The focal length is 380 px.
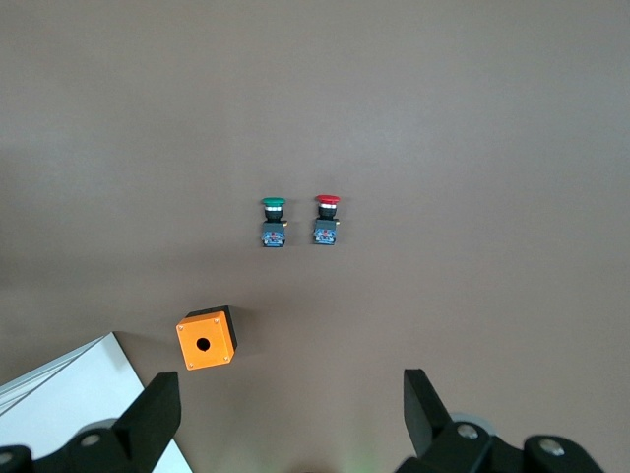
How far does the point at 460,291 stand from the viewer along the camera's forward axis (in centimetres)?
65.9

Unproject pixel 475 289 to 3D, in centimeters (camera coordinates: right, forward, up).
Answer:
(27.5, 65.9, -8.9)

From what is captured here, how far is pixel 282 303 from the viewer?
2.175 feet

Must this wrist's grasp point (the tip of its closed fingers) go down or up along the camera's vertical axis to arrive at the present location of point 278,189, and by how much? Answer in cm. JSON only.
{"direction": "up", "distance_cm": 14.0}

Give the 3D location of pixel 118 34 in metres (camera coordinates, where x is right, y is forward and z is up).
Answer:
(-0.314, 0.597, 0.321)

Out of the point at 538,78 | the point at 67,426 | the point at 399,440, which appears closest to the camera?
the point at 67,426

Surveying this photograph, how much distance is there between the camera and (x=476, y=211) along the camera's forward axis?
63.8 centimetres

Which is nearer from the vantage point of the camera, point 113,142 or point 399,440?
point 113,142

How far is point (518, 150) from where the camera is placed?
0.623 m

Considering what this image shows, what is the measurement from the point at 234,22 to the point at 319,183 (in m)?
0.285

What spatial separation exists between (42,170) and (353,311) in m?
0.576

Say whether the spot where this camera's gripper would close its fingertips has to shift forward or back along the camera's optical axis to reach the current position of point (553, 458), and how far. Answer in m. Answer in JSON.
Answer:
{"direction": "back", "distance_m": 0.073}

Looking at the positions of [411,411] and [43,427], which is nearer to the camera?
[411,411]

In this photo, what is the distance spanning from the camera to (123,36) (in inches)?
23.53

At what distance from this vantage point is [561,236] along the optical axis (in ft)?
2.113

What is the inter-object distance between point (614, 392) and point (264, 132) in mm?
777

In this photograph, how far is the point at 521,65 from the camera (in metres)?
0.603

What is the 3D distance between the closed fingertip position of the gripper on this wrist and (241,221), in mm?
500

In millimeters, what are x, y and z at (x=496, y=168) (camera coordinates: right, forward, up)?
(297, 628, 114)

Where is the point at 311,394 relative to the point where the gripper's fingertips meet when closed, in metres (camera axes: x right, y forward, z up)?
(0.001, 0.525, -0.224)

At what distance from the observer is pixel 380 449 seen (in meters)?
0.706

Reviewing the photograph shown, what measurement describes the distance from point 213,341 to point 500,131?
57.7cm

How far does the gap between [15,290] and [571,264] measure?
0.967m

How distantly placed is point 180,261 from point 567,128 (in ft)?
2.234

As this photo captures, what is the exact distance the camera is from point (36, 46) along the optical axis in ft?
1.969

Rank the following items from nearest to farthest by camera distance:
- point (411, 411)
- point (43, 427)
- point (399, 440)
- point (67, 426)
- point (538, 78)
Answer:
point (411, 411)
point (43, 427)
point (67, 426)
point (538, 78)
point (399, 440)

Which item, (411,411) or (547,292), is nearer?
(411,411)
